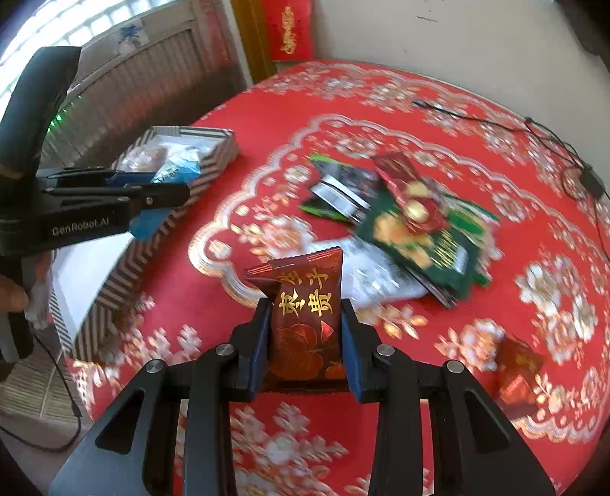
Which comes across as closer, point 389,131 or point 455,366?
point 455,366

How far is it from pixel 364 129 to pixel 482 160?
0.550 ft

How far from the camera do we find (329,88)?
36.6 cm

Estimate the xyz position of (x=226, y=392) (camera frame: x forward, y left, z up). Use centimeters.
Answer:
(6.2, 2.5, -4.6)

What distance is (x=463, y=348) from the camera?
13.8 cm

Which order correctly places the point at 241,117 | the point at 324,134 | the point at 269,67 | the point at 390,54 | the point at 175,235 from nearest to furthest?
the point at 175,235 < the point at 324,134 < the point at 241,117 < the point at 390,54 < the point at 269,67

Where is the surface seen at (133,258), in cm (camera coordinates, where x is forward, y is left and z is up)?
(19.2, 17.1, -1.0)

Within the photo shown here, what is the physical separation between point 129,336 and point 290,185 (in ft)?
0.747

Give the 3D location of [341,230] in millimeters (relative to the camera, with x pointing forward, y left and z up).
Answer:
(203, -31, 15)

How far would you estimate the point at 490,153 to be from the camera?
23.9 centimetres

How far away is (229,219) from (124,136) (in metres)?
0.455

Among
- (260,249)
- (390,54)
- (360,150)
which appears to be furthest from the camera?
(390,54)

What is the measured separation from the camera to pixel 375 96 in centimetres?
33.2

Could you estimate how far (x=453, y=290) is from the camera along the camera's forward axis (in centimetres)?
13.3

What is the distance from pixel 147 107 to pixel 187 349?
22.29 inches

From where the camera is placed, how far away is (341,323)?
99 mm

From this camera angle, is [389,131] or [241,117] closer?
[389,131]

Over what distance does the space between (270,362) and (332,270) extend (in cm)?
5.1

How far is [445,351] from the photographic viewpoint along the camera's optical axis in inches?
5.50

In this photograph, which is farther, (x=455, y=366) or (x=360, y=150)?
(x=360, y=150)

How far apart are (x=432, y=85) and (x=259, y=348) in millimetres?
554

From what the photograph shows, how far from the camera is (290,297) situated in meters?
0.104

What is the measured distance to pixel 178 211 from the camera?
0.744ft
